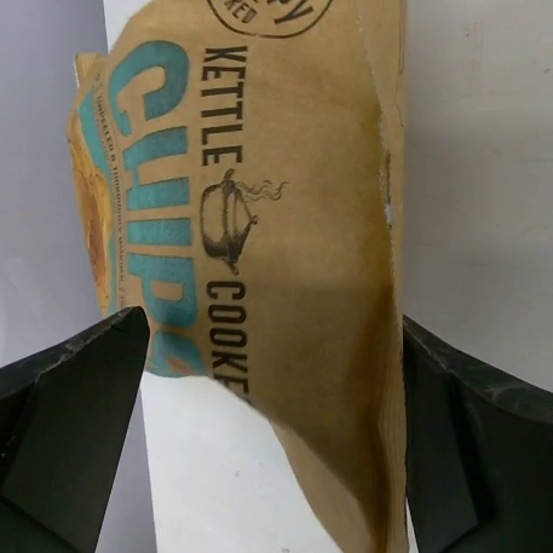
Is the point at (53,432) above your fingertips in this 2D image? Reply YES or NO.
NO.
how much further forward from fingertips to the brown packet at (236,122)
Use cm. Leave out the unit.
2.7
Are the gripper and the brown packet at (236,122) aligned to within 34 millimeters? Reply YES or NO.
NO.
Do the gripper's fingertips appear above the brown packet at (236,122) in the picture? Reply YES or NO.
NO.
